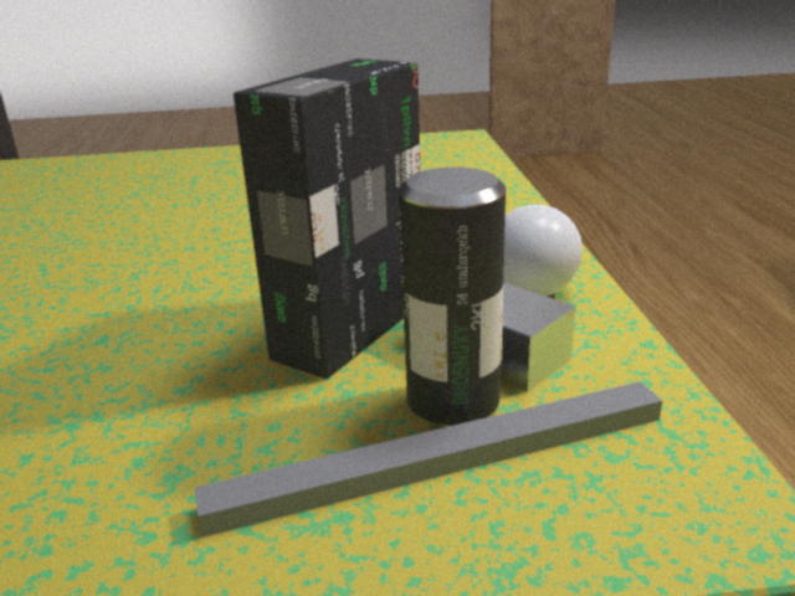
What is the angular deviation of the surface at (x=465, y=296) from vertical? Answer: Roughly 0°
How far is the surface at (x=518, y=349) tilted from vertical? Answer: Roughly 0°
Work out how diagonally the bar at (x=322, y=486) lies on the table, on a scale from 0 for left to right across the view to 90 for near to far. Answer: Roughly 18°
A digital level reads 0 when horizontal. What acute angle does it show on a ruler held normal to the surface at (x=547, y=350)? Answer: Roughly 0°
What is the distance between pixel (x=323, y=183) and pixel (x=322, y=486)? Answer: Roughly 16 cm
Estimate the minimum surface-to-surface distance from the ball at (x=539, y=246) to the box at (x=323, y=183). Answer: Roughly 5 cm
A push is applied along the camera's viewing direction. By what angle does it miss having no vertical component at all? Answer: Roughly 27°
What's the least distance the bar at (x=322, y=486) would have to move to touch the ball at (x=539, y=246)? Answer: Roughly 11 cm
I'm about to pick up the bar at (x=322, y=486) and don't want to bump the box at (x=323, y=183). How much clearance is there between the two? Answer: Roughly 9 cm
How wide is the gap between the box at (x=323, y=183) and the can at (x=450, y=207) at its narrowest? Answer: Roughly 5 cm
